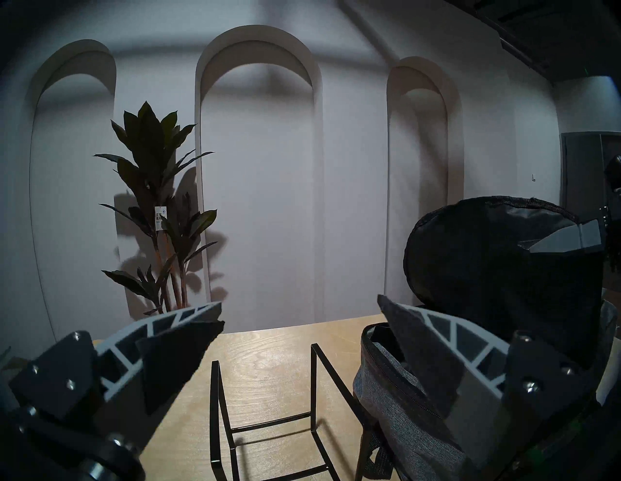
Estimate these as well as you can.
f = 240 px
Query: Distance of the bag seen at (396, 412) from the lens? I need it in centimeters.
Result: 21.8
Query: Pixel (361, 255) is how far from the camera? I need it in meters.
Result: 1.715
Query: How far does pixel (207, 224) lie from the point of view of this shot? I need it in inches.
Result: 53.1
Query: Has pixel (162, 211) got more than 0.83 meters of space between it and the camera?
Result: Yes
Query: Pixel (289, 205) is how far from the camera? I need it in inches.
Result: 67.5
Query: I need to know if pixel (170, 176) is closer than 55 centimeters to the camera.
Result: No
